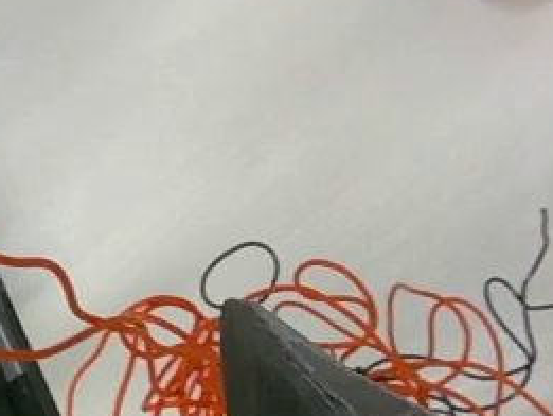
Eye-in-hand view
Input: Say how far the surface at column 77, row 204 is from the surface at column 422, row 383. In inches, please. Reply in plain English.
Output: roughly 8.8 inches
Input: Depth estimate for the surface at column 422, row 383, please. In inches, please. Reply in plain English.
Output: The camera is 15.8 inches from the surface at column 422, row 383.
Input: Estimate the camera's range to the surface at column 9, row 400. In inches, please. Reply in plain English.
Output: The depth is 18.8 inches.
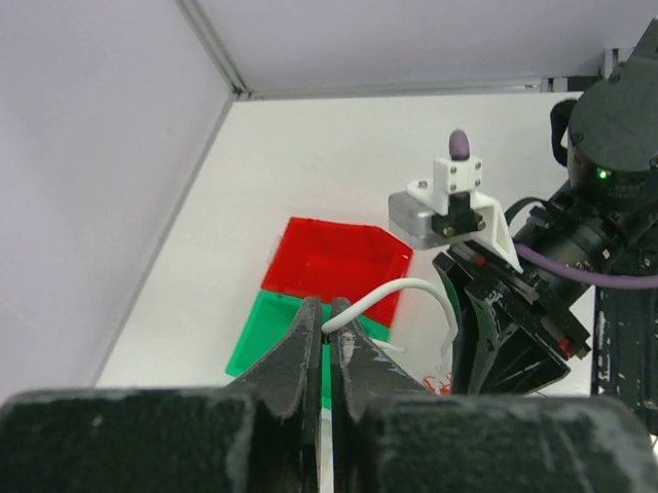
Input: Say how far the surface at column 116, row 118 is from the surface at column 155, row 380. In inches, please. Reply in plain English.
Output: roughly 17.1 inches
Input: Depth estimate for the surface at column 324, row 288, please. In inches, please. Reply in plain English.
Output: The camera is 26.4 inches from the surface at column 324, row 288.
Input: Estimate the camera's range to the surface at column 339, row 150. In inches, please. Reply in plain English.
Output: The depth is 31.5 inches.
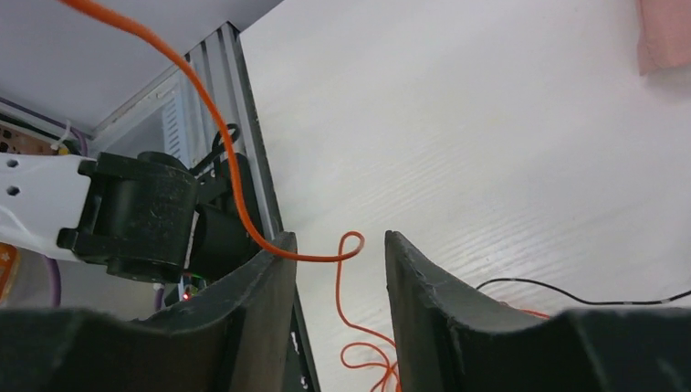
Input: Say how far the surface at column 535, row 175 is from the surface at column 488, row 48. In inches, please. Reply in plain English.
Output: roughly 4.6 inches
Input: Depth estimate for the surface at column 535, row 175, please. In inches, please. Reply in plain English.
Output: The camera is 10.7 inches from the surface at column 535, row 175.
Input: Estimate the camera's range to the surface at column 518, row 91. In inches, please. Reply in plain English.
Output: The depth is 11.7 inches.
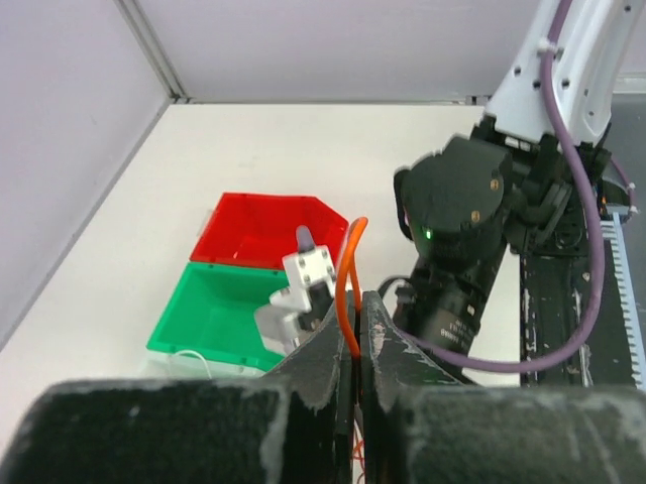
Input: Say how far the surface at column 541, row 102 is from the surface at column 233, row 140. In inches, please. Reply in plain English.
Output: roughly 25.3 inches
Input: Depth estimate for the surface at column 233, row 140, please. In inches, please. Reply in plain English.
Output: The camera is 33.0 inches from the surface at column 233, row 140.
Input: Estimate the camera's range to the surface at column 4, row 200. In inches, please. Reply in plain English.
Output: The depth is 26.8 inches.
